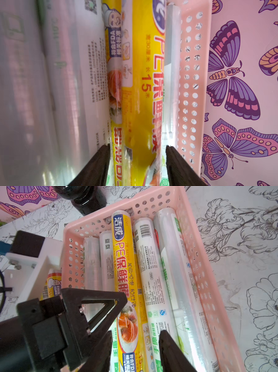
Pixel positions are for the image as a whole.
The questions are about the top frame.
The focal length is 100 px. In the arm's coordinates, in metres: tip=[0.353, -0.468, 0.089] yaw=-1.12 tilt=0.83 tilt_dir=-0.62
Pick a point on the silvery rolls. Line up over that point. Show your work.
Silvery rolls: pixel (26, 97)
Where the gripper would land: (138, 151)
Gap right in the picture ≈ -0.067 m
Gap up in the picture ≈ 0.051 m
Picture right, in the arm's axes = (cos(yaw), sin(yaw)) = (cos(-1.12), sin(-1.12)) = (0.436, -0.900)
Picture up, in the arm's axes = (-sin(yaw), cos(yaw)) = (0.900, 0.436)
Move = gap right * picture right + gap up * picture up = -0.067 * (0.436, -0.900) + 0.051 * (0.900, 0.436) = (0.017, 0.083) m
New position = tip + move = (0.353, -0.468) + (0.017, 0.083) = (0.370, -0.385) m
Length of the move = sqrt(0.017^2 + 0.083^2) = 0.085 m
Lined up to begin with (within 0.02 m)? 0.085 >= 0.02, so no
